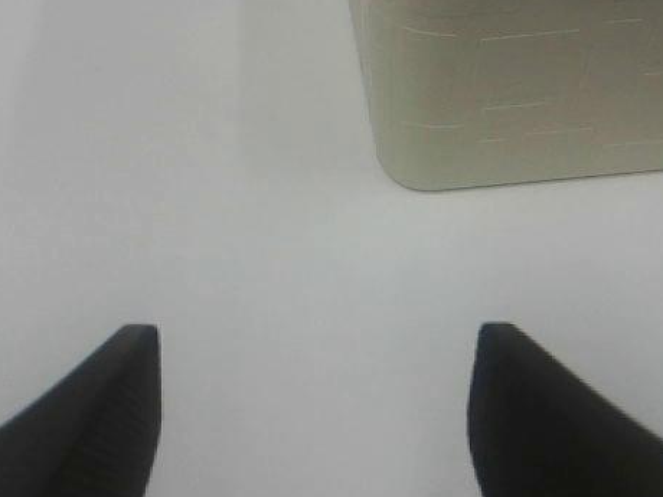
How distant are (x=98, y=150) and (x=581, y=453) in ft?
1.483

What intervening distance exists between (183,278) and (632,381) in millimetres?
248

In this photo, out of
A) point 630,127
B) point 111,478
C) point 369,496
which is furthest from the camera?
point 630,127

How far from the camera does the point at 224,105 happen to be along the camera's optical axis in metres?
0.508

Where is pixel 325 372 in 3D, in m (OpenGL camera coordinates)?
(-0.004, -0.065, -0.387)

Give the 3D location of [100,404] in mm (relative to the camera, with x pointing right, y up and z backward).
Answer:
(-29, -19, -91)

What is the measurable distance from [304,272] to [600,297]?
16.6cm

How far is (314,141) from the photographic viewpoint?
0.487 meters

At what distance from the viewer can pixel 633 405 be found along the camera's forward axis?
0.373m

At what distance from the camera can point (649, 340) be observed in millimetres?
395

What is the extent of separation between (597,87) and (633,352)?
14.0cm

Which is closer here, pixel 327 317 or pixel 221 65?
pixel 327 317

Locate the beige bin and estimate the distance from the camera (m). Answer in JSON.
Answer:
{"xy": [532, 56], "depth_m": 0.350}

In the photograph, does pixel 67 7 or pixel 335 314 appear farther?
pixel 67 7

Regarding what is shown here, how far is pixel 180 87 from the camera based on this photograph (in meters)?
0.521

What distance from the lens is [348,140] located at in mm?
487

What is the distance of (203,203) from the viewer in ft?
1.500

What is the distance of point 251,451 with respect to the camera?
362 mm
